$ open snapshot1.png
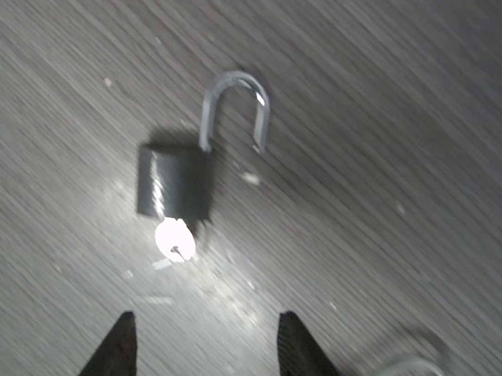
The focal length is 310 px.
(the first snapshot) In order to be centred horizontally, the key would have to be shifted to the right.
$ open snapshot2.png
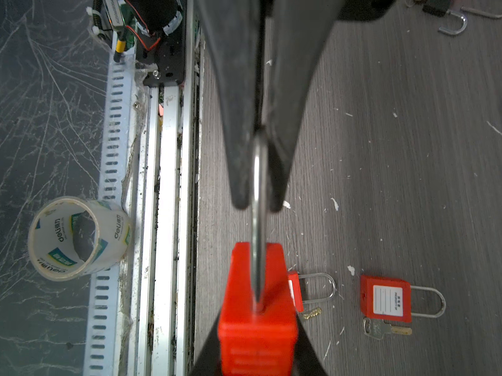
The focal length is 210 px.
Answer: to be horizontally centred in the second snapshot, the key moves left.
